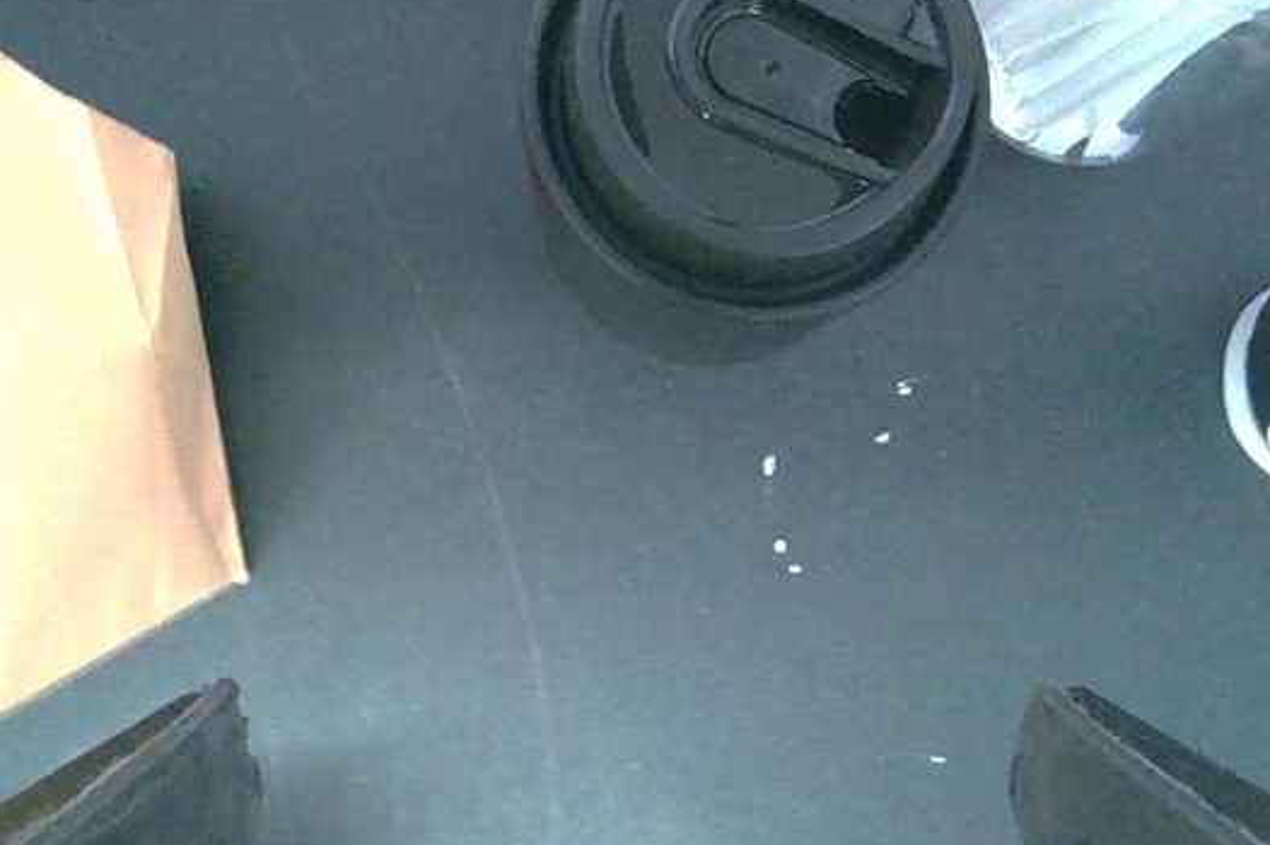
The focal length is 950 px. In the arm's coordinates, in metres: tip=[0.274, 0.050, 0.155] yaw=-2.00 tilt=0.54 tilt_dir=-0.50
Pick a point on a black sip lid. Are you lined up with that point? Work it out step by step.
Black sip lid: at (759, 76)
Where the gripper would land: (609, 592)
Gap right in the image ≈ 0.025 m
Gap up in the image ≈ 0.098 m
Image right, in the arm's axes = (cos(yaw), sin(yaw)) = (cos(-2.00), sin(-2.00)) = (-0.416, -0.909)
Image up, in the arm's axes = (-sin(yaw), cos(yaw)) = (0.909, -0.416)
Move = gap right × image right + gap up × image up = 0.025 × (-0.416, -0.909) + 0.098 × (0.909, -0.416) = (0.079, -0.063) m
Target = tip + move = (0.274, 0.050) + (0.079, -0.063) = (0.353, -0.013) m
Length of the move = √(0.079² + (-0.063)²) = 0.101 m
Lined up (within 0.02 m)? 0.101 ≥ 0.02, so no
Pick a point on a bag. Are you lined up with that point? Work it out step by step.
Bag: at (42, 510)
Where the gripper would land: (609, 592)
Gap right in the image ≈ -0.093 m
Gap up in the image ≈ 0.022 m
Image right, in the arm's axes = (cos(yaw), sin(yaw)) = (cos(-2.00), sin(-2.00)) = (-0.416, -0.909)
Image up, in the arm's axes = (-sin(yaw), cos(yaw)) = (0.909, -0.416)
Move = gap right × image right + gap up × image up = -0.093 × (-0.416, -0.909) + 0.022 × (0.909, -0.416) = (0.059, 0.075) m
Target = tip + move = (0.274, 0.050) + (0.059, 0.075) = (0.333, 0.125) m
Length of the move = √(0.059² + 0.075²) = 0.095 m
Lined up (within 0.02 m)? 0.095 ≥ 0.02, so no
